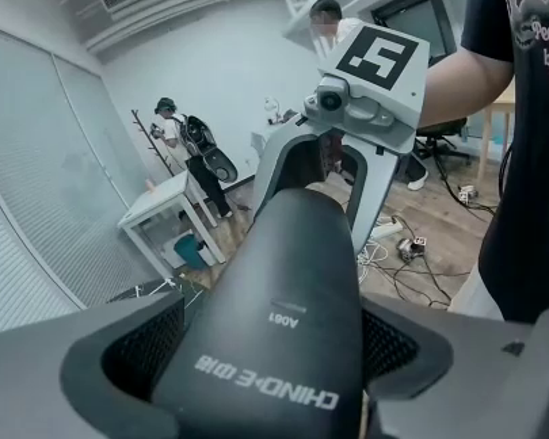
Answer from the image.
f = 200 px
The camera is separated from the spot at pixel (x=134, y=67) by 1960 millimetres.
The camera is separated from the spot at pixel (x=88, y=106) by 1363 millimetres.
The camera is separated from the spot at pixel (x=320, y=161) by 216 millimetres.
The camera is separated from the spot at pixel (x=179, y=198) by 1417 millimetres.
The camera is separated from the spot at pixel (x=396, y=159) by 143 millimetres.
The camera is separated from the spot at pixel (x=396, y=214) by 1479 millimetres.
